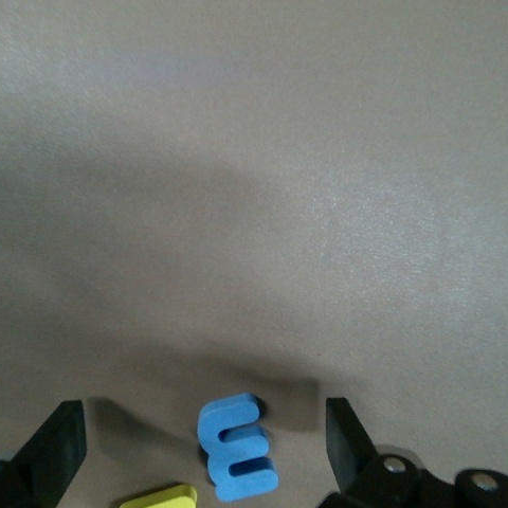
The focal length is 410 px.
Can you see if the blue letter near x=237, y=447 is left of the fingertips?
no
